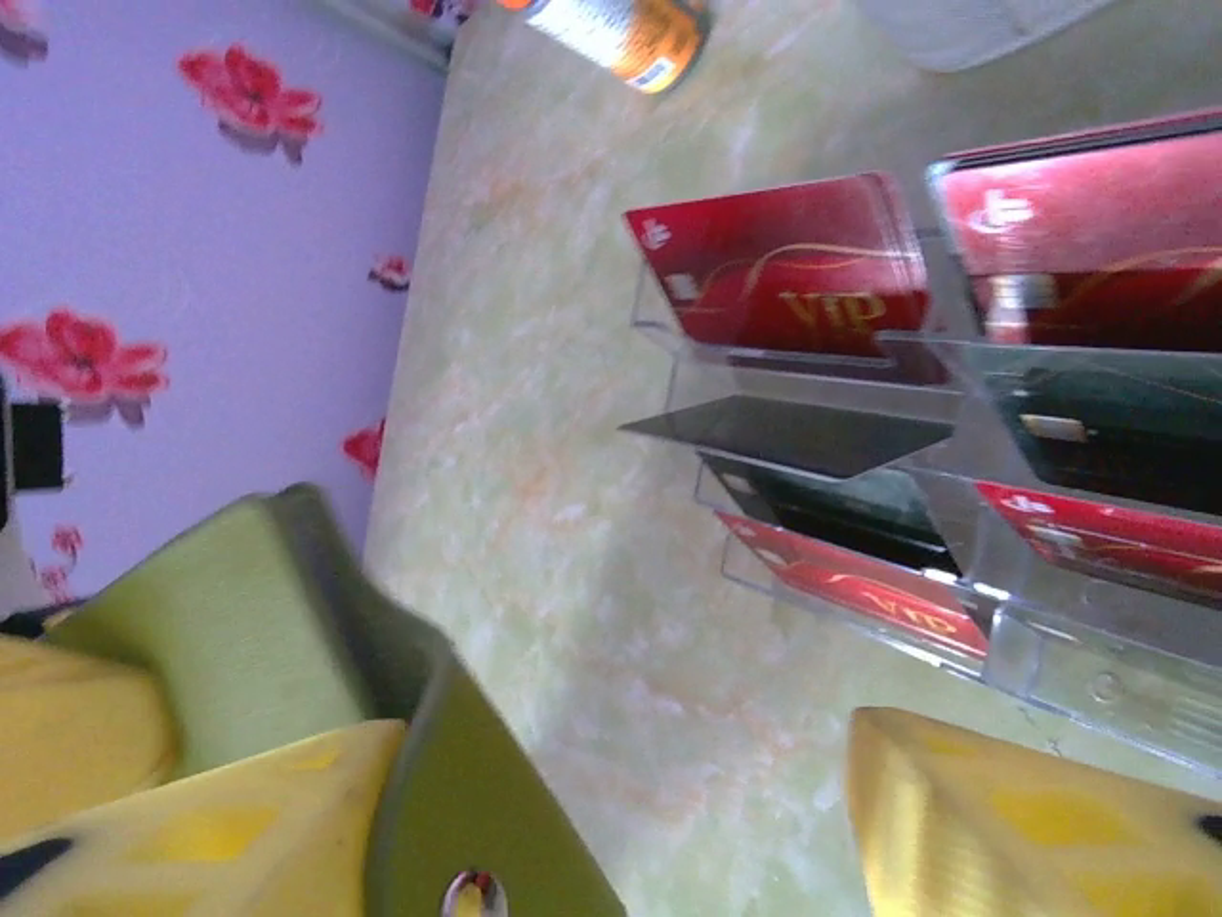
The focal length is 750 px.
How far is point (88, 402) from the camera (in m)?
0.595
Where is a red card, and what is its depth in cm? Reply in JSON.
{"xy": [923, 606], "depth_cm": 20.9}
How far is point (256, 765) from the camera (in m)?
0.078
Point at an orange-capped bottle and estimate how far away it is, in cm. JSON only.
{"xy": [642, 39], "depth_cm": 37.2}
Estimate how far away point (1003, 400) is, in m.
0.155
